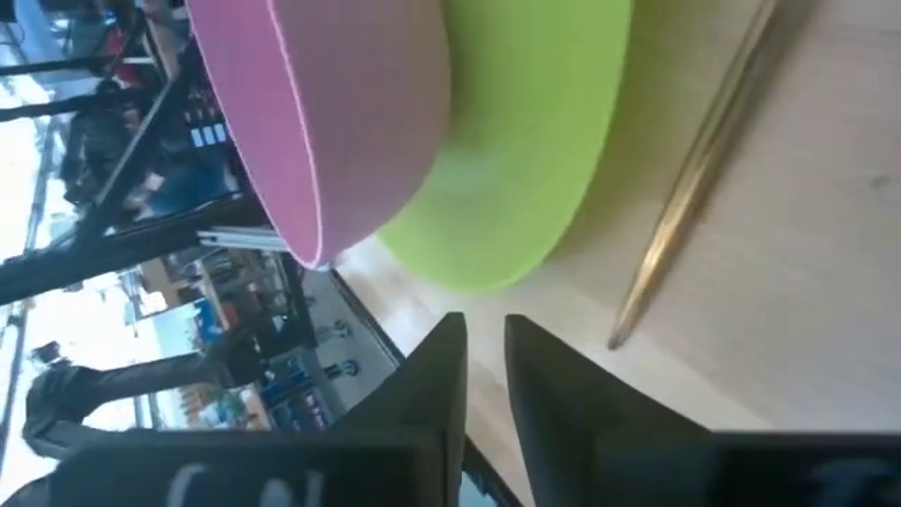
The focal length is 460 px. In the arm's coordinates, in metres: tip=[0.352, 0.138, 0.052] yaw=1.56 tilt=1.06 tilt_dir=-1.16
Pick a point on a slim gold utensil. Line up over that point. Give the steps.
Slim gold utensil: at (697, 183)
Where the gripper would land: (659, 244)
Gap right in the image ≈ 0.003 m
Gap up in the image ≈ 0.021 m
Image right, in the arm's axes = (cos(yaw), sin(yaw)) = (cos(1.56), sin(1.56)) = (0.011, 1.000)
Image up, in the arm's axes = (-sin(yaw), cos(yaw)) = (-1.000, 0.011)
Move = gap right * image right + gap up * image up = 0.003 * (0.011, 1.000) + 0.021 * (-1.000, 0.011) = (-0.021, 0.003) m
Target = tip + move = (0.352, 0.138) + (-0.021, 0.003) = (0.331, 0.141) m
Distance to move = sqrt((-0.021)^2 + 0.003^2) = 0.021 m
Lined up before moving (within 0.02 m)? 0.021 >= 0.02, so no
